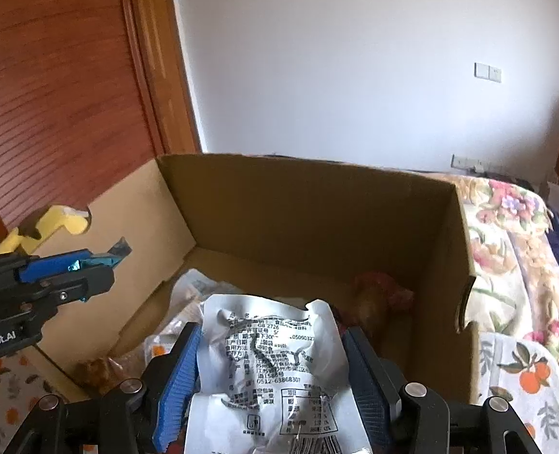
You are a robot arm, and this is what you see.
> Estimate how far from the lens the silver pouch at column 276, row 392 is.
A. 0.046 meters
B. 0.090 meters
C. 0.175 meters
B.
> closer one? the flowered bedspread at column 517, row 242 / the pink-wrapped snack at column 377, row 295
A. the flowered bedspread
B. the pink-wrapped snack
B.
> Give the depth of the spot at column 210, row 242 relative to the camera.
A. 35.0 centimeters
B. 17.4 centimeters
A.
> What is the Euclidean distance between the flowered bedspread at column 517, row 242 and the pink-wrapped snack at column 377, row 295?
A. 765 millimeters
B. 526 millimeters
A.
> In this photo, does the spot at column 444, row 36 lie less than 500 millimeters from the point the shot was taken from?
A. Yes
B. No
B.
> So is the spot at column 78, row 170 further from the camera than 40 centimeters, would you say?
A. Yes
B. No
A.
